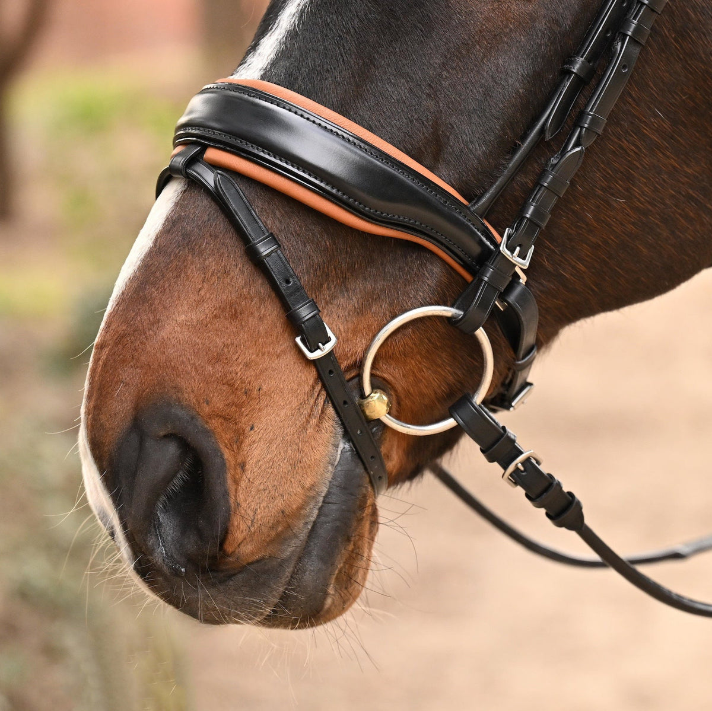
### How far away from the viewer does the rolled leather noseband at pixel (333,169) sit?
Roughly 682 millimeters from the viewpoint.

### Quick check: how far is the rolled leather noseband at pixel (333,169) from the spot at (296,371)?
They're about 121 millimeters apart.

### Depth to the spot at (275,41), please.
I'd say 702 millimeters.

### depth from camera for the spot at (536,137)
Estimated at 704 millimeters.

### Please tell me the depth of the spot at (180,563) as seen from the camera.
About 695 millimeters.

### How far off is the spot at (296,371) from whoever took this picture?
I'd estimate 702 millimeters.

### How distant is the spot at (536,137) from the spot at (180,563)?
328 millimeters

